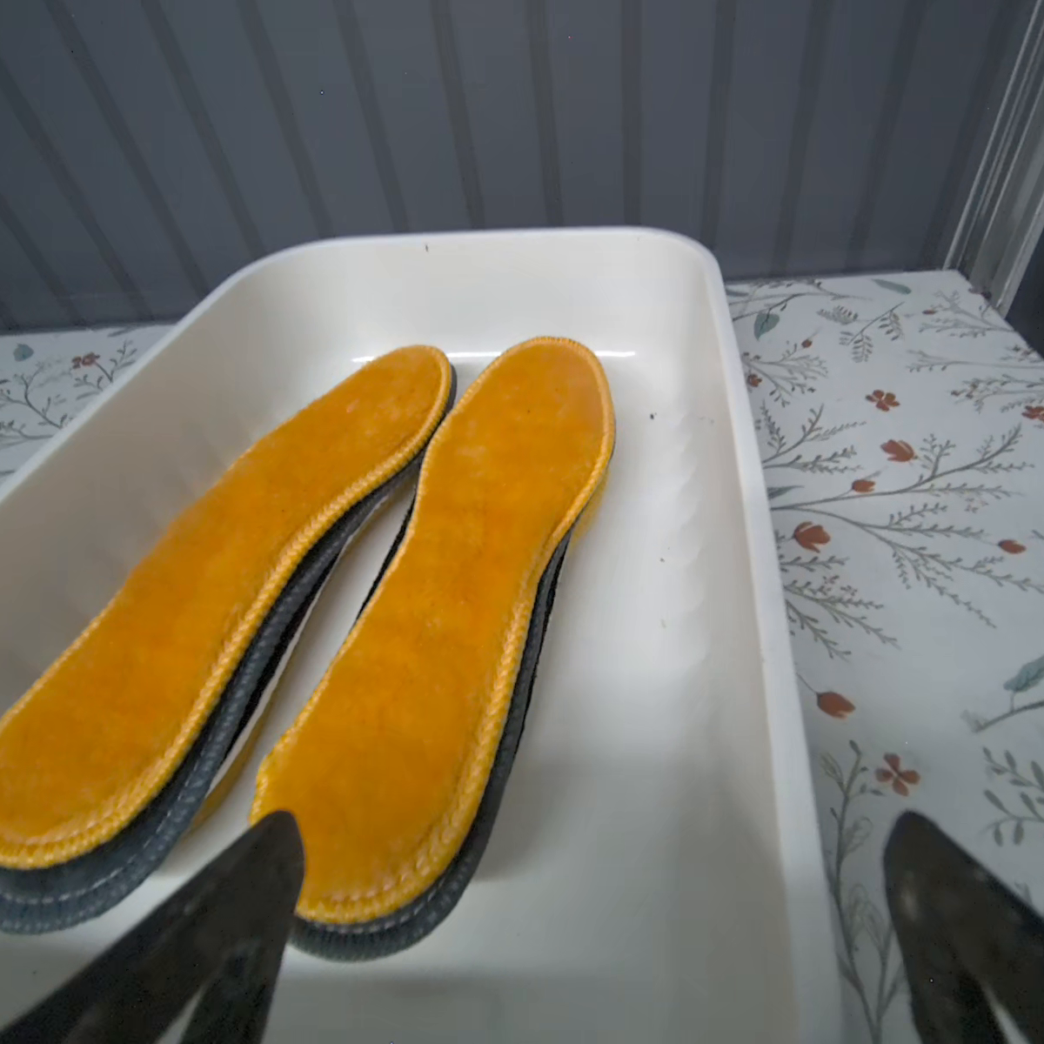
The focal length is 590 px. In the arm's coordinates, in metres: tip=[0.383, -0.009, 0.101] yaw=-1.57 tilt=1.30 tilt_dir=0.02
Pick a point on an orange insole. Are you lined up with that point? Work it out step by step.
Orange insole: pixel (378, 770)
Going straight down, the gripper lands at: (614, 984)
Gap right in the image ≈ -0.061 m
Gap up in the image ≈ 0.035 m
Image right, in the arm's axes = (cos(yaw), sin(yaw)) = (cos(-1.57), sin(-1.57)) = (0.001, -1.000)
Image up, in the arm's axes = (-sin(yaw), cos(yaw)) = (1.000, 0.001)
Move = gap right × image right + gap up × image up = -0.061 × (0.001, -1.000) + 0.035 × (1.000, 0.001) = (0.035, 0.061) m
Target = tip + move = (0.383, -0.009) + (0.035, 0.061) = (0.418, 0.052) m
Length of the move = √(0.035² + 0.061²) = 0.070 m
Lined up (within 0.02 m)? 0.070 ≥ 0.02, so no
